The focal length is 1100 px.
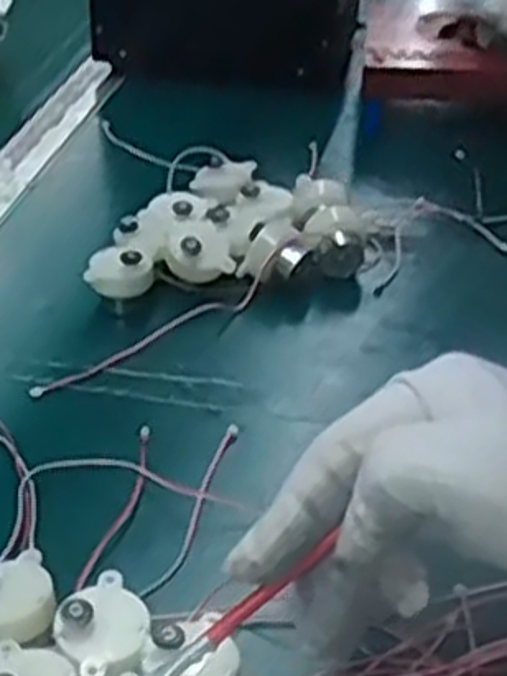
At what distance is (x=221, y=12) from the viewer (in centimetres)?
81.4

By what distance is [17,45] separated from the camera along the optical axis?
7.650 ft

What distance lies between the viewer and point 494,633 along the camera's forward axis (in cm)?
38.5

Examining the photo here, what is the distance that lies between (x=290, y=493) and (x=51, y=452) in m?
0.173

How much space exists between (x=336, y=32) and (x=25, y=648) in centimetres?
56.5

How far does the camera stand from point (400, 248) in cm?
62.4

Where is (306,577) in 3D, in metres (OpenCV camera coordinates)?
(0.016, 0.072, 0.328)

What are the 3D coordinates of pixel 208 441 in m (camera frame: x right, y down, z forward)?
(-0.020, 0.045, 0.479)

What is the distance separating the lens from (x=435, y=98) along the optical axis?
2.449 feet

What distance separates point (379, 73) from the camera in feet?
2.484

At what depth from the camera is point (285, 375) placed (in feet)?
1.742

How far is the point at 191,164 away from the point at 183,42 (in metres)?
0.207

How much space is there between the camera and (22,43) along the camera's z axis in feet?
7.675

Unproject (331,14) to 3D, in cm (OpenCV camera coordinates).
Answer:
(5.0, -21.4, 79.9)

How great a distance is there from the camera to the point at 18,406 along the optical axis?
497 mm

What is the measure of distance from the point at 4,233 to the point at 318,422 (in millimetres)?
249

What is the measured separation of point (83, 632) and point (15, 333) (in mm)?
233

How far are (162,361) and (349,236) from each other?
129 mm
